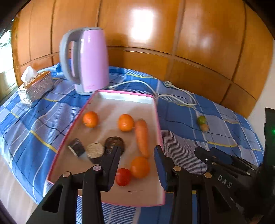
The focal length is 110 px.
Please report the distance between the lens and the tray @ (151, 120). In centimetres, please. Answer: Approximately 27.5 cm.
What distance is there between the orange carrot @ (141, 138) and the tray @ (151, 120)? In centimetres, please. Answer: The distance is about 8.3 cm.
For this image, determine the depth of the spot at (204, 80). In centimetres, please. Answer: It's roughly 43.4 cm from the lens.
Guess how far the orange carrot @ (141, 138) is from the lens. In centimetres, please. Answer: Close to 20.6 cm.
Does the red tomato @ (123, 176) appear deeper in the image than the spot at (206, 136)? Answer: No.
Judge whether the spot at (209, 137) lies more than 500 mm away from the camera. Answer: No.
